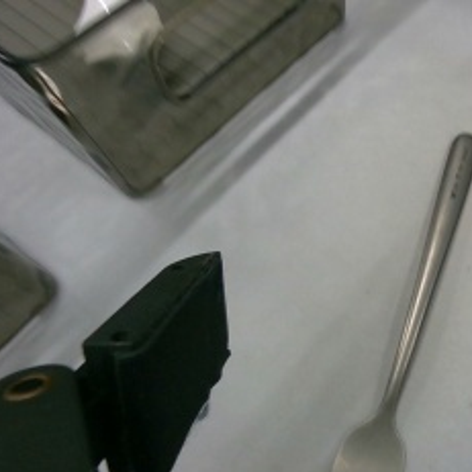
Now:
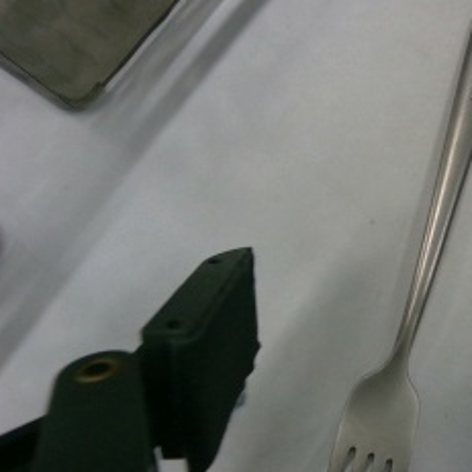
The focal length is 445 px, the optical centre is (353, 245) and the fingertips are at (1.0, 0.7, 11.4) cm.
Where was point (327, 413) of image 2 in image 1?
[320, 459]
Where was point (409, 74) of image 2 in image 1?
[401, 179]
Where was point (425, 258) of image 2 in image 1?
[411, 322]
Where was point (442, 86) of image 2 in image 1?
[427, 189]
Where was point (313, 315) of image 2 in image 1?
[312, 368]
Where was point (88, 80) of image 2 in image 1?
[151, 176]
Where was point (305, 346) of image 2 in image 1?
[303, 395]
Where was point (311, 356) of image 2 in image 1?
[308, 404]
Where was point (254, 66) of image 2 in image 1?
[280, 170]
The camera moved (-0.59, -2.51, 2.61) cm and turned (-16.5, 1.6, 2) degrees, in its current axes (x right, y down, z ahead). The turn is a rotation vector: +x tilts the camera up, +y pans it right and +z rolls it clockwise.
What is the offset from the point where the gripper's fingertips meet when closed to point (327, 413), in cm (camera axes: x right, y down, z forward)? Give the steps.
Match in image 1: (320, 459)
Lens distortion: small
Corrected for the turn = (320, 459) rotated by (16.5, -1.6, -2) degrees = (316, 318)
Shift in y = 318 − 413 = -95 px
Pixels from centre = 318 − 245 = 73 px
Depth = (focal length × move down − pixels from centre × move ahead) ÷ shift = (445 × (-2.51) − 73 × 2.61) ÷ (-95) = (-1116.95 − 190.53) ÷ (-95) = -1307.48 ÷ (-95) = 13.8 cm
Right of the camera = (x − centre x) × depth ÷ focal length = (327 − 353) × 13.8 ÷ 445 = -0.8 cm
Down from the camera = (y − centre y) × depth ÷ focal length = (413 − 245) × 13.8 ÷ 445 = 5.2 cm
Offset = (right, down, depth) − fingertips = (-0.8, 5.2, 13.8) − (1.0, 0.7, 11.4) = (-1.8, 4.5, 2.4) cm
Would the fingertips close on that exact spot? no
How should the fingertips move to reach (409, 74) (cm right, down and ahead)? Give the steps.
Match in image 1: (401, 179)
Lens distortion: small
Corrected for the turn = (401, 179) rotated by (16.5, -1.6, -2) degrees = (387, 37)
Shift in y = 37 − 74 = -37 px
Pixels from centre = 37 − 245 = -208 px
Depth = (focal length × move down − pixels from centre × move ahead) ÷ shift = (445 × (-2.51) − (-208) × 2.61) ÷ (-37) = (-1116.95 − (-542.88)) ÷ (-37) = -574.07 ÷ (-37) = 15.5 cm
Right of the camera = (x − centre x) × depth ÷ focal length = (409 − 353) × 15.5 ÷ 445 = 2.0 cm
Down from the camera = (y − centre y) × depth ÷ focal length = (74 − 245) × 15.5 ÷ 445 = -6.0 cm
Offset = (right, down, depth) − fingertips = (2.0, -6.0, 15.5) − (1.0, 0.7, 11.4) = (1.0, -6.7, 4.1) cm
Would the fingertips close on that exact spot? no
